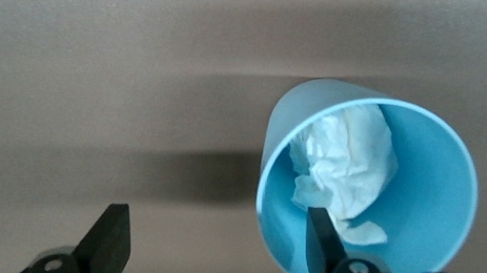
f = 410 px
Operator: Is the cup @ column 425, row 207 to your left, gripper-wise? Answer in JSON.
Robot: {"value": false}
